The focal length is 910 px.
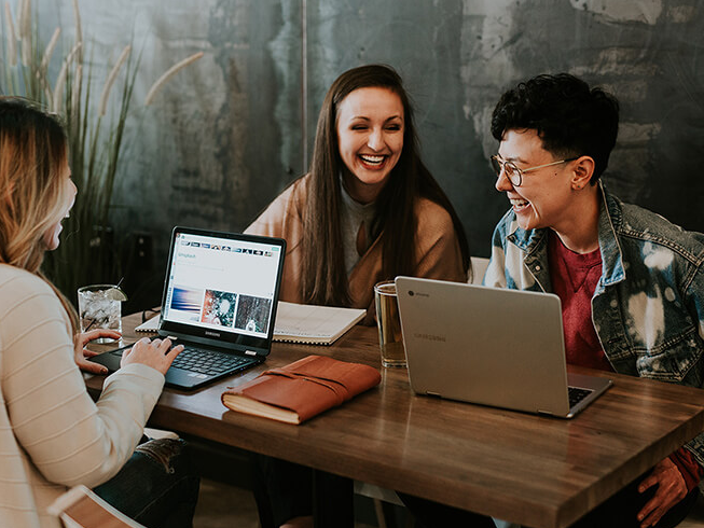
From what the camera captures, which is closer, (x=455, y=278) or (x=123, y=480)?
(x=123, y=480)

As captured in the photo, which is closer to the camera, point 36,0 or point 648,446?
point 648,446

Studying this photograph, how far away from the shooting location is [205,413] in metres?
1.57

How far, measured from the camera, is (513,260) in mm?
2147

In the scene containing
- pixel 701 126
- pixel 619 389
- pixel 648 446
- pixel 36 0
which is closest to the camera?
pixel 648 446

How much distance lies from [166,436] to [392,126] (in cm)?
101

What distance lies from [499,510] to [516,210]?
37.1 inches

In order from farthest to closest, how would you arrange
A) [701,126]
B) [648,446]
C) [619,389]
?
[701,126]
[619,389]
[648,446]

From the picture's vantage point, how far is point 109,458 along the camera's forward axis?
4.73 ft

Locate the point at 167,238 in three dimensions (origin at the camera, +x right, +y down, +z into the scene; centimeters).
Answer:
(-72, -10, 351)

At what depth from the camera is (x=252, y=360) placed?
186 cm

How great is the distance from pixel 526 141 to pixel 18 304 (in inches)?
44.6

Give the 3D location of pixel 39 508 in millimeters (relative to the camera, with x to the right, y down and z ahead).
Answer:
(-497, 388, 1433)

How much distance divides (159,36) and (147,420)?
209 centimetres

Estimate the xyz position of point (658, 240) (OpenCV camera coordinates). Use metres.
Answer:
(0.62, -0.05, 1.88)

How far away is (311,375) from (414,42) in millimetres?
1483

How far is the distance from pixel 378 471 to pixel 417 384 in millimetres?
318

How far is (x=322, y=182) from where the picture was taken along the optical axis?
249 cm

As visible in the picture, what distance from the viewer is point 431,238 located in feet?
8.05

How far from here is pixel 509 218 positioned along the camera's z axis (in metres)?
2.17

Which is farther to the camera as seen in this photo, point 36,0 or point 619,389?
point 36,0

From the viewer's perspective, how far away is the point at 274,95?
10.3 feet

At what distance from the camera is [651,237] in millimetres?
1885
